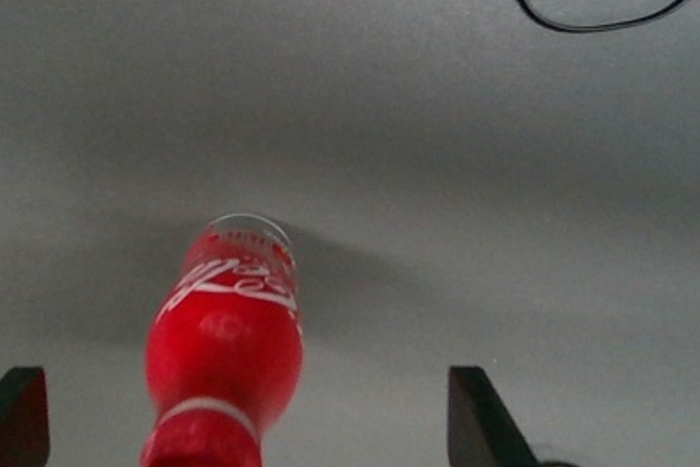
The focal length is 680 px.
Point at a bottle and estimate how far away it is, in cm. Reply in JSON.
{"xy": [225, 338], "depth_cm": 19.8}
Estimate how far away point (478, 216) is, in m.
0.32
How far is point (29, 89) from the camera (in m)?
0.32
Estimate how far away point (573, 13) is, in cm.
31.6
